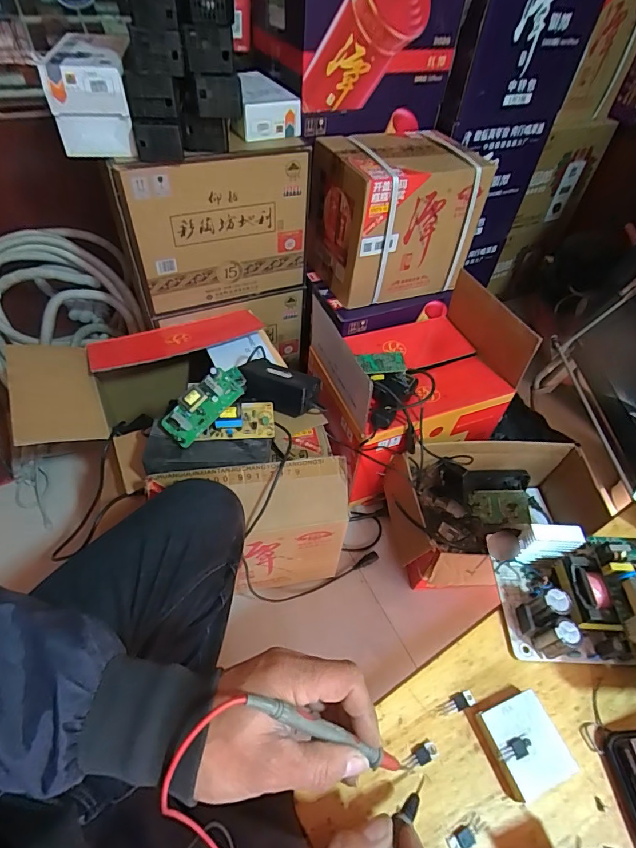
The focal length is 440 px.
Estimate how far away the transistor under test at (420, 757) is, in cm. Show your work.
Edge pixels: (404, 767), (436, 746)
Real span ≈ 2.8 cm
Span in pixels = √((436 - 404)² + (767 - 746)²) = 38 px
Distance = focal length · real span / span in pixels = 440 · 2.8 / 38 = 32.4 cm
